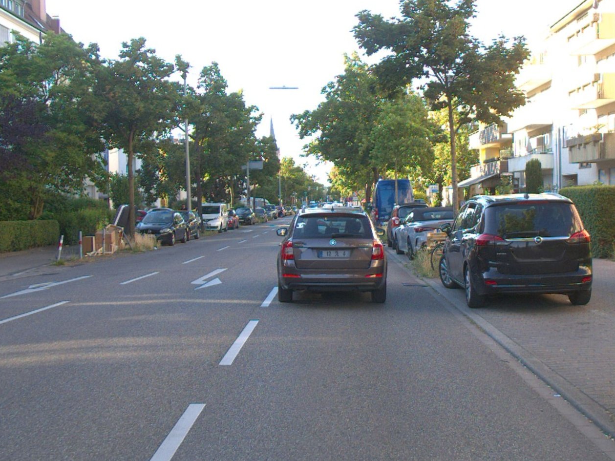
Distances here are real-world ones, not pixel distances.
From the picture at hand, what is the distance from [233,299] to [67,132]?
63.9 feet

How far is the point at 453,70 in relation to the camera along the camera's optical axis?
18.5 m

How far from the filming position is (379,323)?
33.7 ft

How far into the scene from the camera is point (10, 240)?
27.9 meters

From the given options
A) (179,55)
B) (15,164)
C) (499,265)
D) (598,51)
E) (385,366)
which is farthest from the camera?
(598,51)

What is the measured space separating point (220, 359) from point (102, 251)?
21713mm

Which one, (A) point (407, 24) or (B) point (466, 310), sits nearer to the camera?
(B) point (466, 310)

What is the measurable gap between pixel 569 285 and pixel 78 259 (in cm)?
1893

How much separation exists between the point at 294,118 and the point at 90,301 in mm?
38318

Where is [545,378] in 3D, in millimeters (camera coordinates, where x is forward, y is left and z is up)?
(6969, -2123, -1260)

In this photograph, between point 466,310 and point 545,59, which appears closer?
point 466,310

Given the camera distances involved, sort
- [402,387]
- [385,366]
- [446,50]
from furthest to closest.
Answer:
[446,50], [385,366], [402,387]

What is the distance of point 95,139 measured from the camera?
33.4m

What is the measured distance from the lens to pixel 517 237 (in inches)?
435

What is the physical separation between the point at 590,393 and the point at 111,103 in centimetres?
2618

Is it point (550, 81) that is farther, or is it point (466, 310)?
point (550, 81)

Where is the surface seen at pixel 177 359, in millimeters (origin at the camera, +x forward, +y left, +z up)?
(7846, 1267, -1204)

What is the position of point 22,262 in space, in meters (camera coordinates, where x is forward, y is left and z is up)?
(24.92, 8.78, -0.93)

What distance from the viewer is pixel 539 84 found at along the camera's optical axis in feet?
168

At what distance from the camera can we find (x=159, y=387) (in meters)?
6.68

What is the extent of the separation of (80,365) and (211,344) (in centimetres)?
158

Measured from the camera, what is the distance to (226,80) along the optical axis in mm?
45623

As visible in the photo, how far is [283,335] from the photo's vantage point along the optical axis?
935 centimetres
